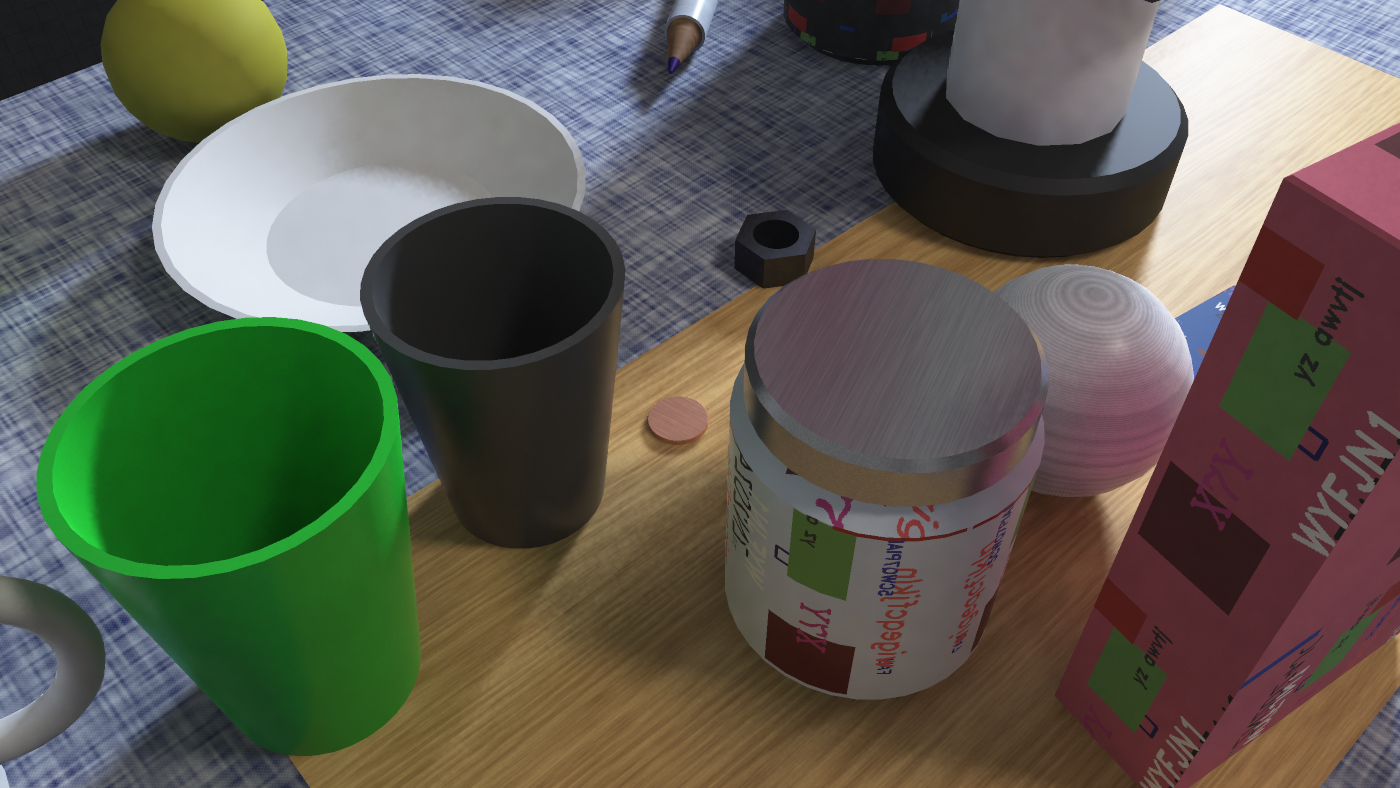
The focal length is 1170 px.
the cup at (239, 483) to the ball at (1101, 375) straight line: 22.1 cm
the ball at (1101, 375) depth: 30.4 cm
farthest of the cup at (239, 483) and the coin at (677, 420): the coin
range to the spot at (597, 32): 53.8 cm
the spot at (1055, 453) observed depth: 31.3 cm
distance camera to the spot at (907, 608): 26.8 cm
